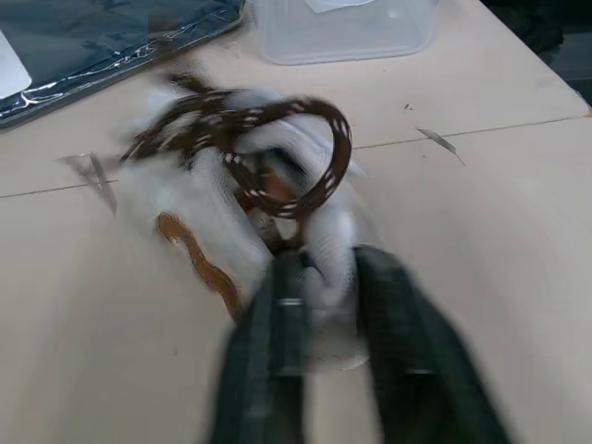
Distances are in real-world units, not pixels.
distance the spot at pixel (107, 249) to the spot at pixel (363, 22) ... 202 millimetres
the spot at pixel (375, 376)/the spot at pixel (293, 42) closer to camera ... the spot at pixel (375, 376)
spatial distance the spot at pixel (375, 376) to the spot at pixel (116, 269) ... 132 millimetres
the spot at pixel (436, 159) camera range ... 183 millimetres
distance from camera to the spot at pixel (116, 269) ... 162 millimetres
